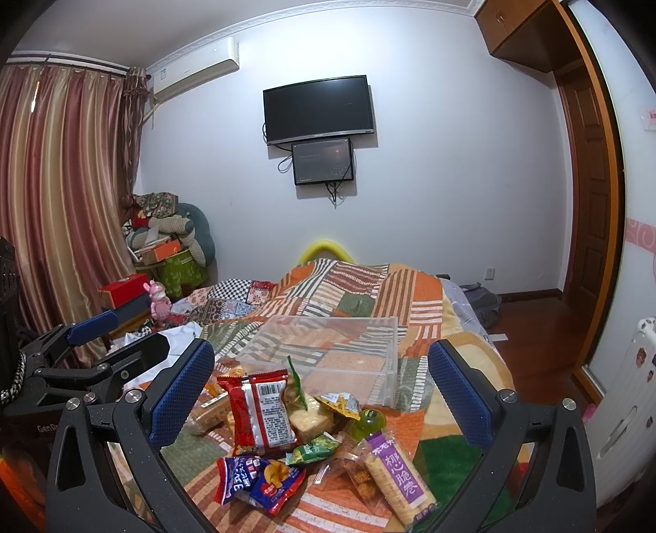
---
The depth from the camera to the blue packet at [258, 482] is 0.6 ft.
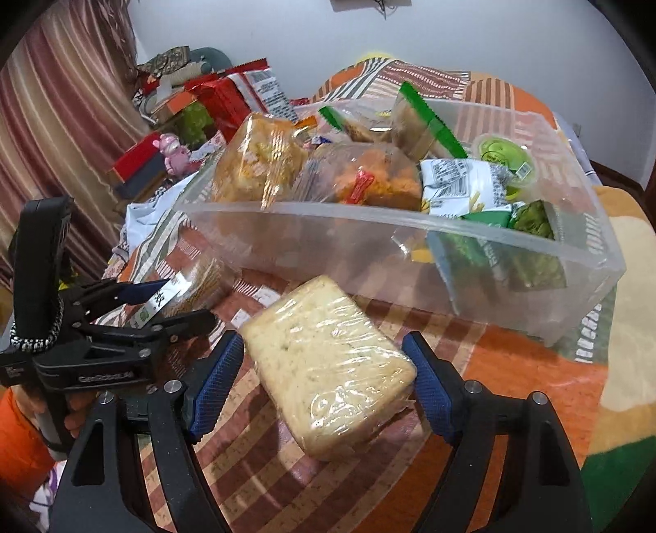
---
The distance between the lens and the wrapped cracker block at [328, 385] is 0.3 ft.
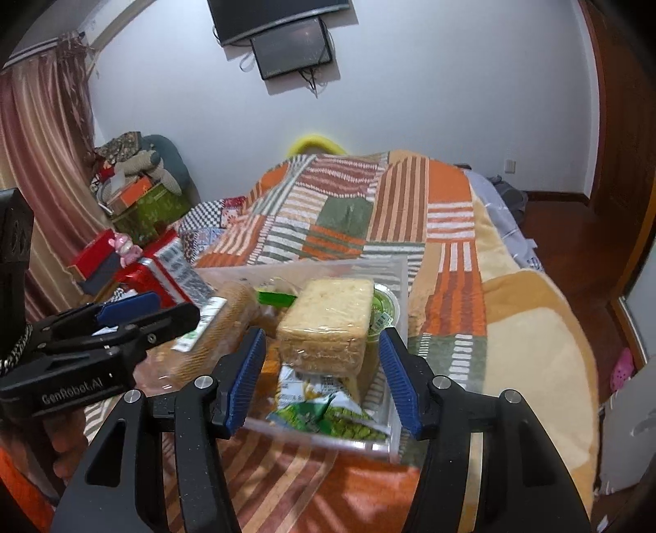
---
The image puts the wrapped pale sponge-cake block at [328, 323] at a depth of 0.5 ft.
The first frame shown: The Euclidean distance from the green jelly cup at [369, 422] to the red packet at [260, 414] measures 0.5 ft.
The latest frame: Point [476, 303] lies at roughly 0.8 ft from the camera.
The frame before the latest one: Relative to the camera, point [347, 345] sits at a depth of 0.3 ft.
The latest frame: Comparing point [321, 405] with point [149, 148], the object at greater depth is point [149, 148].
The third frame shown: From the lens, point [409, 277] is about 1.2 ft away.
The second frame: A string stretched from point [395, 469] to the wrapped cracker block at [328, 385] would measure 0.2 ft.
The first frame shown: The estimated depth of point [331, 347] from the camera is 1.7 ft.
